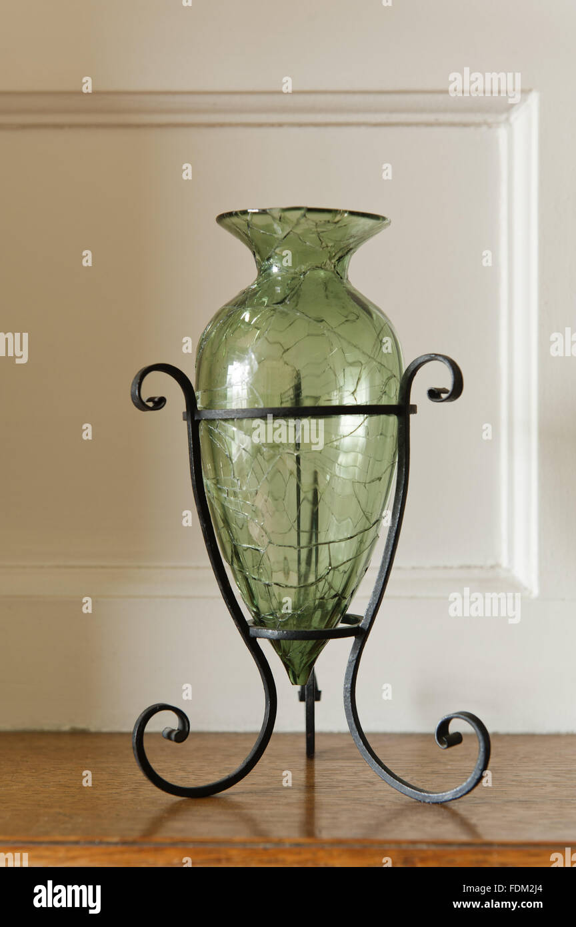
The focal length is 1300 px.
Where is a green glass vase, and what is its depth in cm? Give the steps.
Position in the image: (300, 463)
Endpoints: (297, 681), (300, 207)
Apparent size = √((300 - 297)² + (681 - 207)²) = 474 px
Real size ≈ 28.8 cm
Depth = focal length × real size / apparent size = 1300 × 28.8 / 474 = 79.0 cm
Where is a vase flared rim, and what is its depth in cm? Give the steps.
Position in the image: (307, 209)
Endpoints: (218, 215), (390, 221)
Apparent size = √((390 - 218)² + (221 - 215)²) = 172 px
Real size ≈ 10.7 cm
Depth = focal length × real size / apparent size = 1300 × 10.7 / 172 = 80.9 cm
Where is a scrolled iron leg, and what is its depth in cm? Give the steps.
Position in the image: (377, 599)
Endpoints: (411, 365), (411, 795)
Apparent size = 795 - 365 = 430 px
Real size ≈ 26.5 cm
Depth = focal length × real size / apparent size = 1300 × 26.5 / 430 = 80.1 cm
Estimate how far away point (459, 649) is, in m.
0.954
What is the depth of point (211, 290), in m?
0.971
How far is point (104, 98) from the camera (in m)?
0.965
